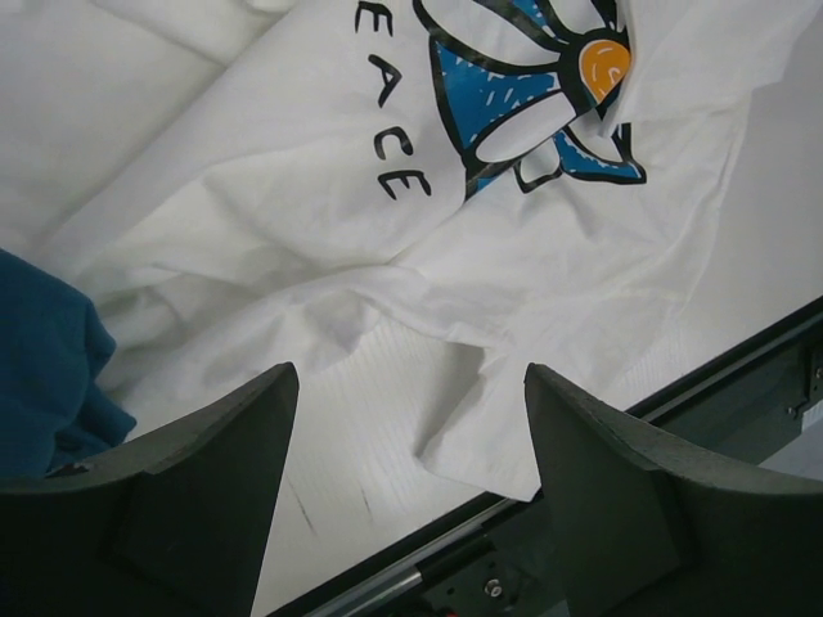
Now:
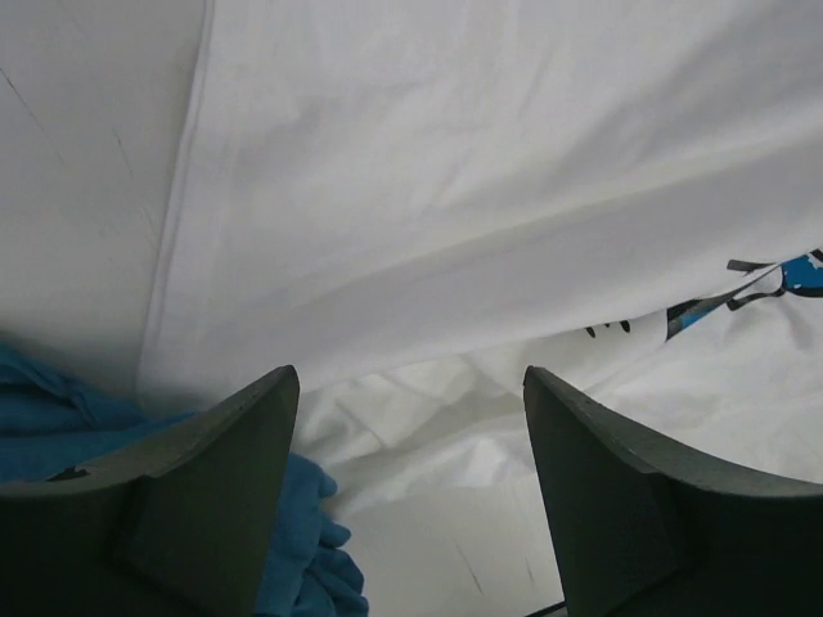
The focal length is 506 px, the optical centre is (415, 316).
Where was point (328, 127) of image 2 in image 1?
out of view
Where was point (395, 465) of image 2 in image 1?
[191, 341]
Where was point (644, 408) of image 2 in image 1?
[460, 291]
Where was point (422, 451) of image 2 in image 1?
[223, 320]
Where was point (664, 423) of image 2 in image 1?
[480, 307]
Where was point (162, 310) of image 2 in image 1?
out of view
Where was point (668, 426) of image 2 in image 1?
[484, 310]
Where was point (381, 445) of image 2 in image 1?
[175, 321]
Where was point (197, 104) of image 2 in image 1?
out of view
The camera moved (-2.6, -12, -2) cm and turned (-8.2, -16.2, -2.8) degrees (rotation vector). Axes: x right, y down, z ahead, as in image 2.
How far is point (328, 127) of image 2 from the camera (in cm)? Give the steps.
Match in image 1: out of view, so can't triangulate
Depth ≈ 24.0 cm
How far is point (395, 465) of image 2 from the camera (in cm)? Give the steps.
Match in image 1: (191, 341)
Lens distortion: small
Corrected for the turn = (191, 341) rotated by (8.2, 16.2, 2.8) degrees = (347, 262)
Shift in y = 262 - 465 = -203 px
Pixels from centre = 262 - 316 = -54 px
Depth = (focal length × move down - pixels from centre × move ahead) / shift = (506 × (-12) - (-54) × (-2)) / (-203) = (-6072 - 108) / (-203) = -6180 / (-203) = 30.4 cm
